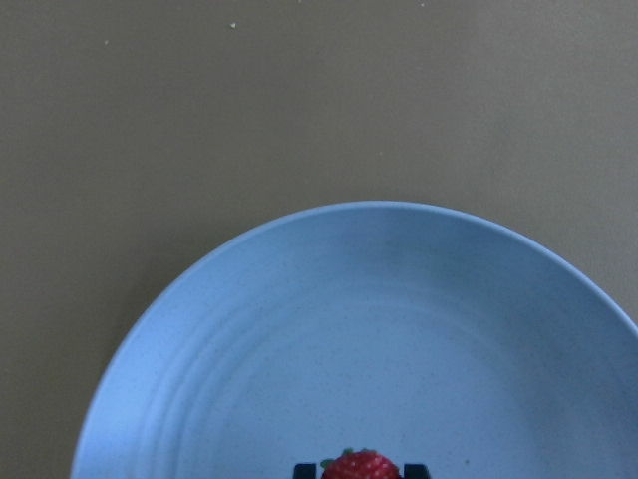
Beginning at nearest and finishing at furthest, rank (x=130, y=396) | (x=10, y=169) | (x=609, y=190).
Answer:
1. (x=130, y=396)
2. (x=609, y=190)
3. (x=10, y=169)

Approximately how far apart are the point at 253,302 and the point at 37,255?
0.11 metres

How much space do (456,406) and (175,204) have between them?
5.92 inches

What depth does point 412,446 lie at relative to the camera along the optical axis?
0.18 m

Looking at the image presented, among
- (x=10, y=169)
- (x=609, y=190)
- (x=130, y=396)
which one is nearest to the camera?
(x=130, y=396)

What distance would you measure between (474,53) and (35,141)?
0.22m

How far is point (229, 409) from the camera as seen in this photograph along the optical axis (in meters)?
0.19

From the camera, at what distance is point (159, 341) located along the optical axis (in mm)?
178

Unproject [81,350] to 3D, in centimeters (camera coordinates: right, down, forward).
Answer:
(-10.7, 5.0, 20.5)

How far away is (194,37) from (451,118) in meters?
0.13

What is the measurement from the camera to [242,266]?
0.18 meters

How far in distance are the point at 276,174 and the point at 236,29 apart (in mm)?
78

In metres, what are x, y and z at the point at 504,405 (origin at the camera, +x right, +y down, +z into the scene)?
(0.073, 0.067, 0.183)

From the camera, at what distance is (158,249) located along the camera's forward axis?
8.32 inches

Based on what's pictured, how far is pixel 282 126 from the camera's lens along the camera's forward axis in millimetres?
218

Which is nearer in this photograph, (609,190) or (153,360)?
(153,360)

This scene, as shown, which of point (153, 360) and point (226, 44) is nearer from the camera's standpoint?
point (153, 360)

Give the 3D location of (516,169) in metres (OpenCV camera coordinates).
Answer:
(0.088, -0.031, 0.206)

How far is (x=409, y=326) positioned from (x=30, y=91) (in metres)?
0.22

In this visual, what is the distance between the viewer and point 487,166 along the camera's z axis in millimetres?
207

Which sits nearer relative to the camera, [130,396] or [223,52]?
[130,396]

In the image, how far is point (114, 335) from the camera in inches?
8.10

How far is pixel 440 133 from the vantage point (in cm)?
21.1
